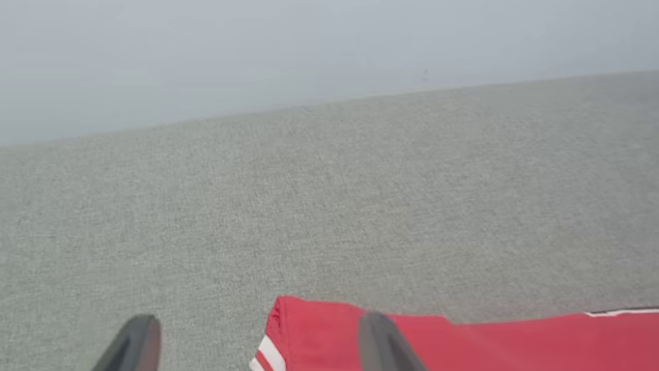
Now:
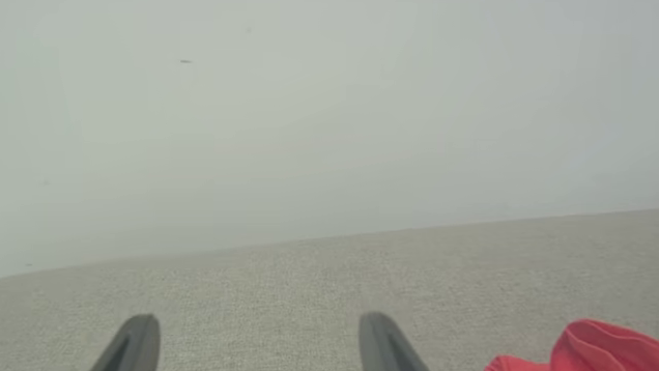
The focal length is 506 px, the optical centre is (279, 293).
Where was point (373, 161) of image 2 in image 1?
[287, 14]
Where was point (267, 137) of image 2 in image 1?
out of view
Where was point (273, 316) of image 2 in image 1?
[200, 229]
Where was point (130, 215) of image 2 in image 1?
out of view
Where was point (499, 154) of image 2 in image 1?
[426, 9]
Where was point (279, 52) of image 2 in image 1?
out of view
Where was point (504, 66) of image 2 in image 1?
out of view
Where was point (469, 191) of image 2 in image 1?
[392, 52]
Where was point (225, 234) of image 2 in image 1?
[115, 108]
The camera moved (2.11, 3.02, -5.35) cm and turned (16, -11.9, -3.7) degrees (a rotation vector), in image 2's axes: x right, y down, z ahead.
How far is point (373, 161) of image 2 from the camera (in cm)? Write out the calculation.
Same point in image 1: (287, 14)
Lens distortion: small
Without the rotation = (287, 14) rotated by (-16, 11.9, 3.7) degrees = (401, 177)
Disparity in x = 401 - 373 = 28 px
Pixels from centre = 401 - 279 = 122 px
Depth = (focal length × move right - pixels from centre × move ahead) / disparity = (506 × 2.11 - 122 × (-5.35)) / 28 = (1067.66 - (-652.7)) / 28 = 1720.36 / 28 = 61.4 cm
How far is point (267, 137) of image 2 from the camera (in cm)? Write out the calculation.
Same point in image 1: out of view, so can't triangulate
Depth by eye ≈ 60.8 cm
